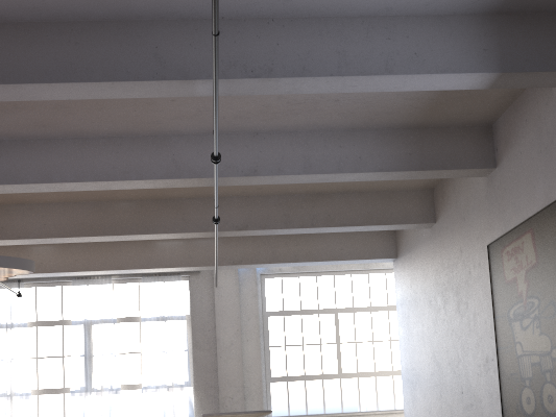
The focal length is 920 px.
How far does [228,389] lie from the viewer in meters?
17.8

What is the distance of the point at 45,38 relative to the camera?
7.26 metres

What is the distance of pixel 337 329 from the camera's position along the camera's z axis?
61.0 feet

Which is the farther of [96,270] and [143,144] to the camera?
[96,270]

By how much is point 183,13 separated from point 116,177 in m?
3.17

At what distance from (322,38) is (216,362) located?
11.6 meters

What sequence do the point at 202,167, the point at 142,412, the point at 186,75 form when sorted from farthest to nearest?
the point at 142,412
the point at 202,167
the point at 186,75

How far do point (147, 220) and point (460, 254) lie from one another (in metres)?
4.31

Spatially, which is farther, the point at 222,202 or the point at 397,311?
the point at 397,311

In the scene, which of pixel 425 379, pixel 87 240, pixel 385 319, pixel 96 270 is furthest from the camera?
pixel 385 319

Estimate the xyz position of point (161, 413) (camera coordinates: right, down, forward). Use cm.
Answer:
(-225, 395, 1759)

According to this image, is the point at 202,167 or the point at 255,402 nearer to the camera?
the point at 202,167

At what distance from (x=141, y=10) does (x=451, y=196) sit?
624cm

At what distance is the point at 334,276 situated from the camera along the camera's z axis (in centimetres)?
1885

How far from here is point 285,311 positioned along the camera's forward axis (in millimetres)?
18617

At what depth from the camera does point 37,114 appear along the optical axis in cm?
933

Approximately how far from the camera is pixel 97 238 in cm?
1291

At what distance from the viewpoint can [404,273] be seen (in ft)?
50.5

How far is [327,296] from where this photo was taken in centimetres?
1876

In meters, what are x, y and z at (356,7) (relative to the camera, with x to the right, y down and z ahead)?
(0.61, -1.55, 7.33)

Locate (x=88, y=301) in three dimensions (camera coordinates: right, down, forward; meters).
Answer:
(-3.73, 1.84, 18.15)

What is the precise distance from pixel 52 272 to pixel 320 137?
274 inches

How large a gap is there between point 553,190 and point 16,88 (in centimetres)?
485
